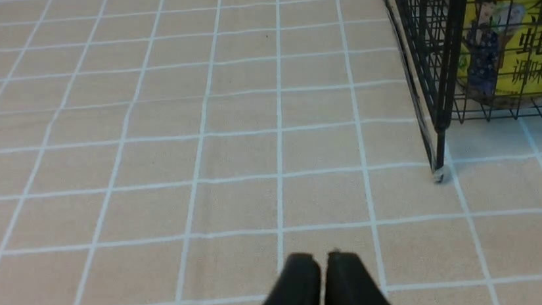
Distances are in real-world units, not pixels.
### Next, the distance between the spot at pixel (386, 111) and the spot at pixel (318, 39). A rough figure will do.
About 9 cm.

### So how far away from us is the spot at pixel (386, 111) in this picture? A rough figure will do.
About 36 cm.

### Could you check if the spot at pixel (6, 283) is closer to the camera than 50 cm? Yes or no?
Yes.

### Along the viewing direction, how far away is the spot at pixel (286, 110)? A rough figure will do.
About 37 cm.

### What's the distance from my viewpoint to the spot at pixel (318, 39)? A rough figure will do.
About 43 cm.

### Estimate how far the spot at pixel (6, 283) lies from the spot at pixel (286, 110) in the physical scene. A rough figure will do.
About 18 cm.

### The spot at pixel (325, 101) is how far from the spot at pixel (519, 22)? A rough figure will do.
About 13 cm.

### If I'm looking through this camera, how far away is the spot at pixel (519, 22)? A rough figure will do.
About 29 cm.

